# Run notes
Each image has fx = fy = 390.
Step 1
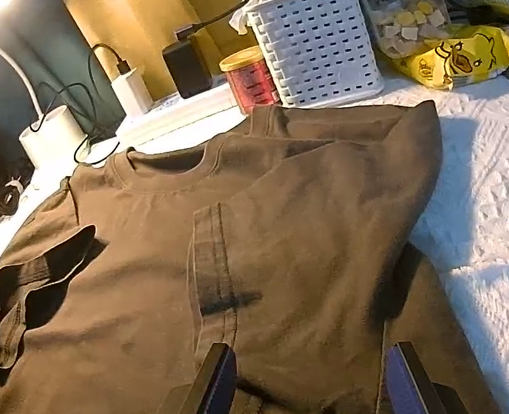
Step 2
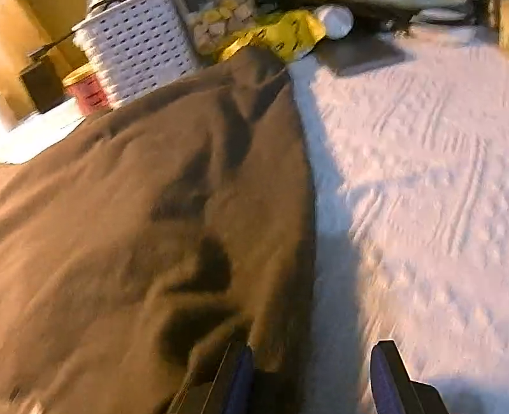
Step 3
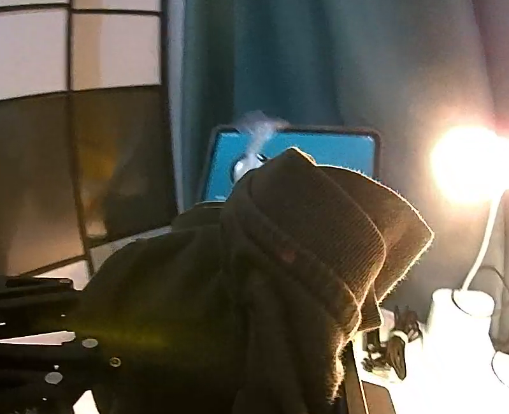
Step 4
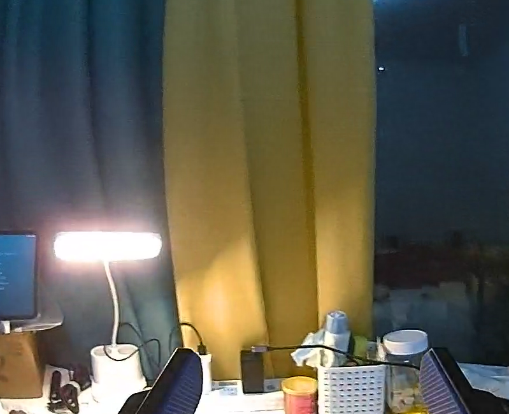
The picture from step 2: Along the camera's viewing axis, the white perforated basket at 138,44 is 13.3 inches out.
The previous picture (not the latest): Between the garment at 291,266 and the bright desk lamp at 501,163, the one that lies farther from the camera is the bright desk lamp.
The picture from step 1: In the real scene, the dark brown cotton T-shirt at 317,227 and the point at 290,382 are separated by 3.5 inches, point to point.
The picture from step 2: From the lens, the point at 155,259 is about 7.3 inches away.
